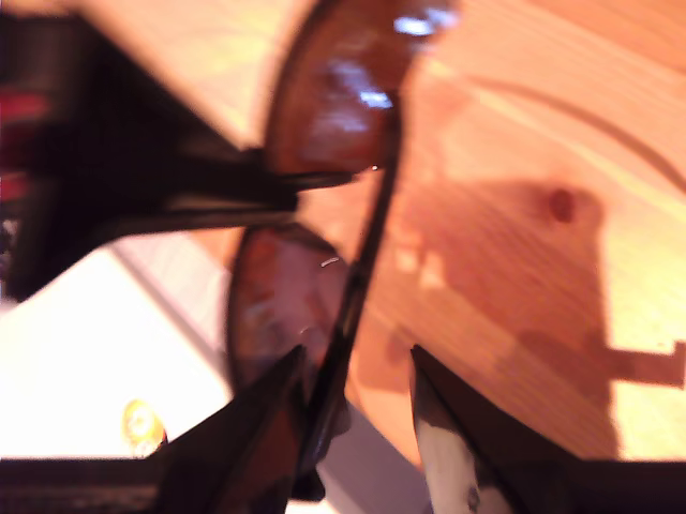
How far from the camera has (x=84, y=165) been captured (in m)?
0.099

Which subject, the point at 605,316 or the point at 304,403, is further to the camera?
the point at 605,316

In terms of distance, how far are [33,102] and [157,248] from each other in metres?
0.287

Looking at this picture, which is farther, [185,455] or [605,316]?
[605,316]

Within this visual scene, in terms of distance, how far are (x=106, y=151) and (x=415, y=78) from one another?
20.9 centimetres

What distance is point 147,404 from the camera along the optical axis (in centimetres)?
34.2

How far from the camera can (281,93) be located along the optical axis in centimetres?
13.8

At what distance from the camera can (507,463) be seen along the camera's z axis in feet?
0.249

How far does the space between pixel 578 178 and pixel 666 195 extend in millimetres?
37

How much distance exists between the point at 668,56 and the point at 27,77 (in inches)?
9.87

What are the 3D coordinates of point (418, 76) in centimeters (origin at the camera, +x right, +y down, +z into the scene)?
(3.8, -10.3, 27.4)

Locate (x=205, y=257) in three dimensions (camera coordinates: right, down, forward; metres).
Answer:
(-0.099, -0.001, 0.332)

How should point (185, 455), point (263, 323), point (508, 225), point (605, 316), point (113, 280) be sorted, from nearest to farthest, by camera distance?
point (185, 455), point (263, 323), point (605, 316), point (508, 225), point (113, 280)

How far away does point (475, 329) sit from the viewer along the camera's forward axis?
0.812 ft

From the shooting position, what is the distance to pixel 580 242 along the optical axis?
230mm

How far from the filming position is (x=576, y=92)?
9.31 inches

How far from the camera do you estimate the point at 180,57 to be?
358 mm

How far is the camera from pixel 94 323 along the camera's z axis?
0.373m

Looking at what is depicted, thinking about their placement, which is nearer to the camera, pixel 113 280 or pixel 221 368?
pixel 221 368

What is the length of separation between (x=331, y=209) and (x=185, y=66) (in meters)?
0.168

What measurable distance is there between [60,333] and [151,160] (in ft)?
1.126

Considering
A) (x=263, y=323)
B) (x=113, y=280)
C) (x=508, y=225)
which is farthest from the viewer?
(x=113, y=280)

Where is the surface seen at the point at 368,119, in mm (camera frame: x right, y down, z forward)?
(5, -43, 148)
